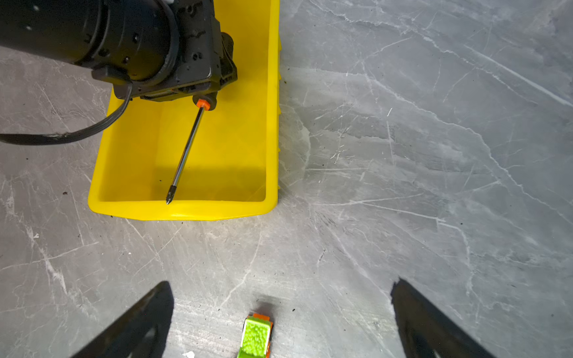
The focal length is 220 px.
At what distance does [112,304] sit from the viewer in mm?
262

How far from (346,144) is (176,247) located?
23.4cm

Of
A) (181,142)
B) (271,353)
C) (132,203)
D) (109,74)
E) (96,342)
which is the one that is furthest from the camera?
(181,142)

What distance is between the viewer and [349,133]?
27.1 centimetres

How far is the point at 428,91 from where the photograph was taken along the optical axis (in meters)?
0.272

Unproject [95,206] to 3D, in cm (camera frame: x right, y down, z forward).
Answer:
(-17.6, 2.4, 20.4)

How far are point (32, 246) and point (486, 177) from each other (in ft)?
1.825

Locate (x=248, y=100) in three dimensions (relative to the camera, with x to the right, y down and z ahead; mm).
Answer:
(-50, -97, 289)

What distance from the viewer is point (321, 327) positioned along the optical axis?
236 millimetres

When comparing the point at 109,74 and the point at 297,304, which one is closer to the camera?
the point at 109,74

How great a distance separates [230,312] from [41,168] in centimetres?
32.5

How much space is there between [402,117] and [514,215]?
147 mm

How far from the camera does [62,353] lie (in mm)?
257

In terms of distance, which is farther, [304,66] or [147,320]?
[304,66]

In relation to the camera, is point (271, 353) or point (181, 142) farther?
point (181, 142)

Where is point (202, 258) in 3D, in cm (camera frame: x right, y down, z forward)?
(-9.8, 8.6, 26.1)

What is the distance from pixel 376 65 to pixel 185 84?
0.779 feet

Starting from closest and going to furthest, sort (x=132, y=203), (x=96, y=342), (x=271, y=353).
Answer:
(x=96, y=342), (x=132, y=203), (x=271, y=353)

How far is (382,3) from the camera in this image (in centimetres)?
30.2

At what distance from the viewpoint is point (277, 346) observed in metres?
0.237

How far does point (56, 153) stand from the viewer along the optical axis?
1.014ft

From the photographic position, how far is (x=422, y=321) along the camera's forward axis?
0.078 m
